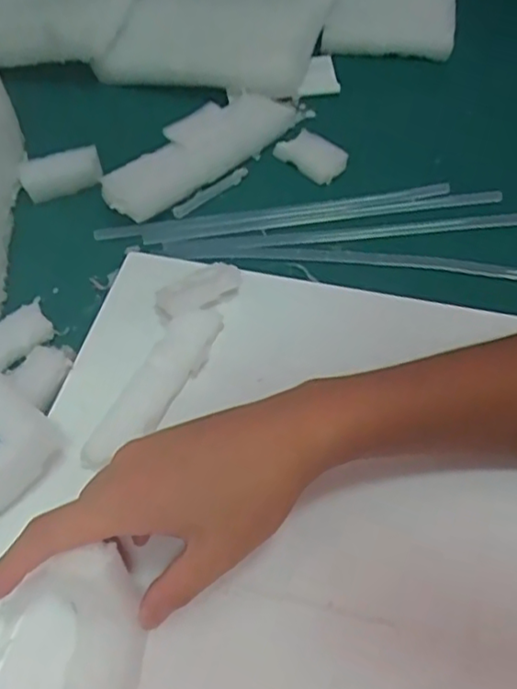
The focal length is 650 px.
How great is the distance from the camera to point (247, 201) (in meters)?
0.51

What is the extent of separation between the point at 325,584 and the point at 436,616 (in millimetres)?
58

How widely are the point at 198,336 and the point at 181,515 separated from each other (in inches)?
5.95

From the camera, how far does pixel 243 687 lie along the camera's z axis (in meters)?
0.31

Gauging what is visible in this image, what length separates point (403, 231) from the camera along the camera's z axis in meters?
0.48

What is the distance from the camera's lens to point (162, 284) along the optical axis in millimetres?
436

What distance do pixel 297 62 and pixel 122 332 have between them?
31.9 cm

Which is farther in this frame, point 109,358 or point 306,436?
point 109,358

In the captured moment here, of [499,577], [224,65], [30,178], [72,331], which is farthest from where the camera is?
[224,65]

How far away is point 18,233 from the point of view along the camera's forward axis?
0.51 m

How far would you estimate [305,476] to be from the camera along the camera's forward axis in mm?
303

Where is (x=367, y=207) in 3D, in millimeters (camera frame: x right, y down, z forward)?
(82, -102, 491)

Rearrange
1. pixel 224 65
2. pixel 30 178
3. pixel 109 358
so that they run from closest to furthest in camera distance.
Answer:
pixel 109 358
pixel 30 178
pixel 224 65

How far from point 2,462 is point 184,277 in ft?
0.53

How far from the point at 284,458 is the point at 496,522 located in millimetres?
133

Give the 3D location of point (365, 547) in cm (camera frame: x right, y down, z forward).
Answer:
(5.7, 10.9, 34.0)

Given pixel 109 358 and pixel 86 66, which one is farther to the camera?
pixel 86 66

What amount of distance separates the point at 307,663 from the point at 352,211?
1.038ft

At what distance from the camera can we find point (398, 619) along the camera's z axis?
0.32 m

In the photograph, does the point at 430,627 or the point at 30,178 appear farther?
the point at 30,178

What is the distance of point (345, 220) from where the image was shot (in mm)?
489

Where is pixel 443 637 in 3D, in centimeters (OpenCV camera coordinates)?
(9.3, 14.6, 31.2)

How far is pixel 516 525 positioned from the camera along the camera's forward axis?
0.34m
